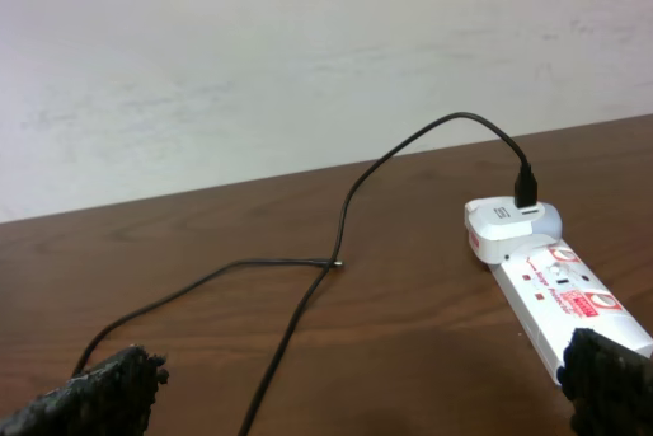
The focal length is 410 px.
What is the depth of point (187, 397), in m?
0.303
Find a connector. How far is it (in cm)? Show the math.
Location: (525, 188)
Endpoints: (525, 165), (525, 206)
Size in the image = 206 − 165 = 41 px
Physical size ≈ 3.4 cm
Distance = focal length × physical size ÷ size in the image = 410 × 3.4 ÷ 41 = 34.0 cm
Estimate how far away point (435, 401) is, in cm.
26.7
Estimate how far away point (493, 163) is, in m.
0.538
